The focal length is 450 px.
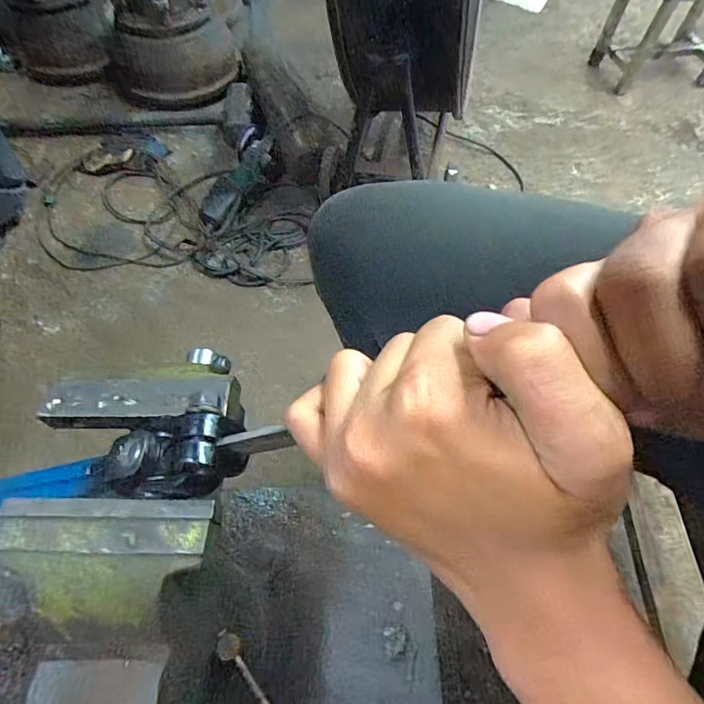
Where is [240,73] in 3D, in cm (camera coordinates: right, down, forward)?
(-29.0, -72.1, 115.5)

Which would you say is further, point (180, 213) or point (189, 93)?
point (189, 93)

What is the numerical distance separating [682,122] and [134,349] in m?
1.505

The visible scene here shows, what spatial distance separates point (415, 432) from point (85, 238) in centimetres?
104.8

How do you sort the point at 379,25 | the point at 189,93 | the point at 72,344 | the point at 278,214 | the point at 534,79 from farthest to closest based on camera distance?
1. the point at 534,79
2. the point at 189,93
3. the point at 278,214
4. the point at 72,344
5. the point at 379,25

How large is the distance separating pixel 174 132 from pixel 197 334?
58.1 centimetres

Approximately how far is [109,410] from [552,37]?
5.774ft

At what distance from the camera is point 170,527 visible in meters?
0.213

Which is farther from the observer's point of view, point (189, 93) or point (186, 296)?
point (189, 93)

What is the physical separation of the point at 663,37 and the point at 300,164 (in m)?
1.108

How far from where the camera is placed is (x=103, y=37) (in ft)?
3.543

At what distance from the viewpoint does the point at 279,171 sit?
1.028m

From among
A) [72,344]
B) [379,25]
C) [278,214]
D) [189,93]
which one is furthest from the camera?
[189,93]

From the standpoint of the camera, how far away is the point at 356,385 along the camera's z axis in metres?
0.168

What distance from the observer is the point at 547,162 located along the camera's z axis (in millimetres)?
1122

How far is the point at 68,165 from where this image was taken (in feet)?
3.436

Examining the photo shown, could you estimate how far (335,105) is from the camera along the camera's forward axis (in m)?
1.127

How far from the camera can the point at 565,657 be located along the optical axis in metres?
0.139

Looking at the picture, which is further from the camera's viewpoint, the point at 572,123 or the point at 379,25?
the point at 572,123

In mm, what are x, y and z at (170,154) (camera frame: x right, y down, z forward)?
(-444, -483, 1092)

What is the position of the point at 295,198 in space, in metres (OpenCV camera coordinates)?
(-0.130, -0.351, 1.021)

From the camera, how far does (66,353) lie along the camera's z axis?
0.832 meters

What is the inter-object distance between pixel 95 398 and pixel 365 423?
0.585 feet
